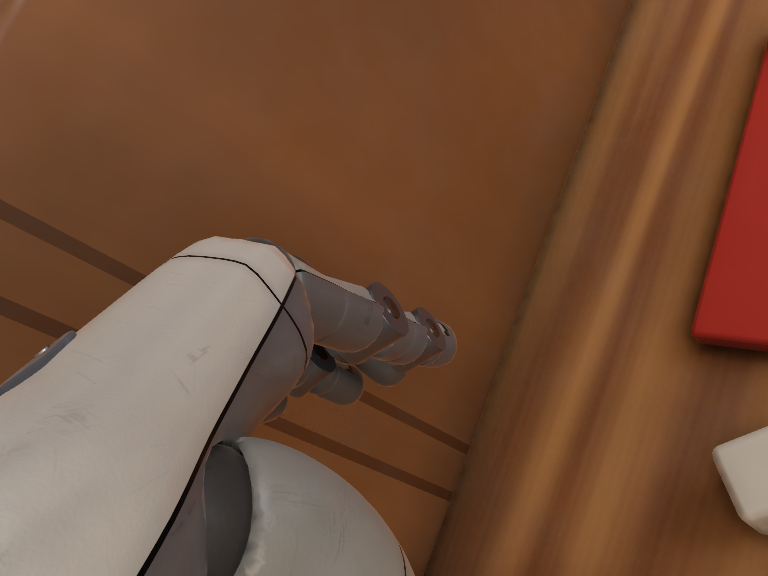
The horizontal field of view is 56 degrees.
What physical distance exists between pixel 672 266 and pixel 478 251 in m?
0.09

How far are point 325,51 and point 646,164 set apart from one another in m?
0.19

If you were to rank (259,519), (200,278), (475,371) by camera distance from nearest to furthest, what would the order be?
(259,519)
(200,278)
(475,371)

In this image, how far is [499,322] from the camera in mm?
384

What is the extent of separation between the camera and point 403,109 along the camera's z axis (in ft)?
1.05

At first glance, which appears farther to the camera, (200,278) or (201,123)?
(201,123)

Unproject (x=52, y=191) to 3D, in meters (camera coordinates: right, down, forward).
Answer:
(-0.100, -0.029, 0.220)

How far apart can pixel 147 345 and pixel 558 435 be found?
0.930ft

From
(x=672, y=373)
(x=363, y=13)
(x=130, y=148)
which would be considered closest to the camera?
(x=130, y=148)

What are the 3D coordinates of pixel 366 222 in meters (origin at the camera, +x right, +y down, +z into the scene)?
(-0.007, -0.028, 0.310)

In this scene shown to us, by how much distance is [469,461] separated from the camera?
1.238ft

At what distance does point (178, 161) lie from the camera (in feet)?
0.81

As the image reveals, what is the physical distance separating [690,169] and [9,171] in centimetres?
31.0

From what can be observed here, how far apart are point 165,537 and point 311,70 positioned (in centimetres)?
23.0

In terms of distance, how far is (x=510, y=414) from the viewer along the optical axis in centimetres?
37.4

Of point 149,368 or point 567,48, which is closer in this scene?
point 149,368

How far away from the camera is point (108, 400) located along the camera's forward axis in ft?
0.29

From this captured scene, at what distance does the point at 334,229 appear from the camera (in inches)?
11.75

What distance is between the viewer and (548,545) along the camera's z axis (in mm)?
331

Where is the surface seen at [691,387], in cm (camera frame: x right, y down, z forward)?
(13.6, 4.4, 32.2)

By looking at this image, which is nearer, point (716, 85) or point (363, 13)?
point (363, 13)

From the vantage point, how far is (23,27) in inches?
8.25

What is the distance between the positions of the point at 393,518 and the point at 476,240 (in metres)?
0.14
